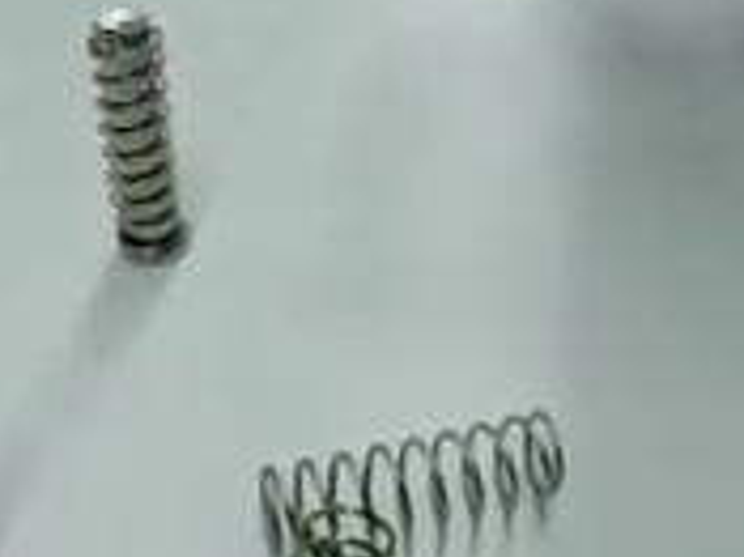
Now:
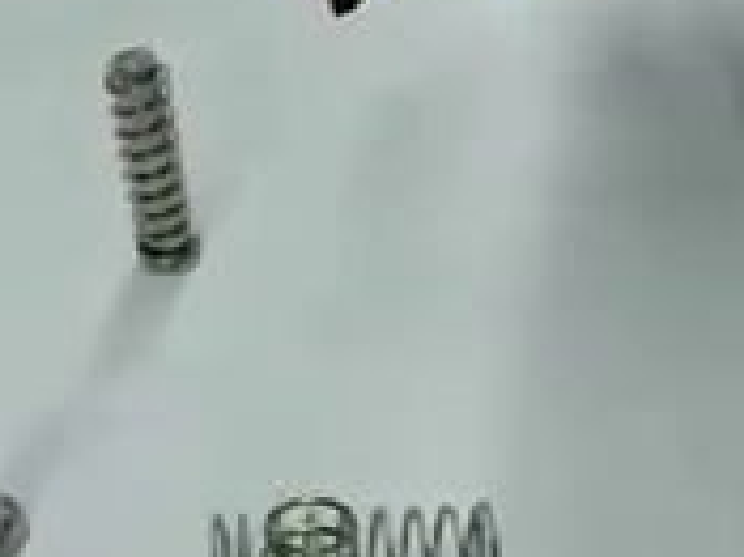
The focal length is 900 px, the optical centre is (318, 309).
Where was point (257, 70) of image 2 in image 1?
[242, 45]
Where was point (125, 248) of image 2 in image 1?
[104, 236]
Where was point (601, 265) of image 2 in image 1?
[627, 264]
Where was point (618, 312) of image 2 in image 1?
[648, 315]
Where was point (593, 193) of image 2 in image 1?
[612, 185]
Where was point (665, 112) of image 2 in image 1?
[680, 102]
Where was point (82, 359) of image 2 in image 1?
[55, 359]
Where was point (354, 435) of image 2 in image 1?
[367, 452]
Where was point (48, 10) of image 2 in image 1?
out of view
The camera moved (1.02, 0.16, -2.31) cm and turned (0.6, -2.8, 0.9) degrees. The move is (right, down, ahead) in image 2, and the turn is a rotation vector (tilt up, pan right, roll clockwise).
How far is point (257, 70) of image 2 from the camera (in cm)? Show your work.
In image 1: (242, 45)
Lens distortion: too large to triangulate
Depth ≈ 32.0 cm
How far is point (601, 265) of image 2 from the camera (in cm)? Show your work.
In image 1: (627, 264)
Lens distortion: too large to triangulate
Depth ≈ 22.4 cm
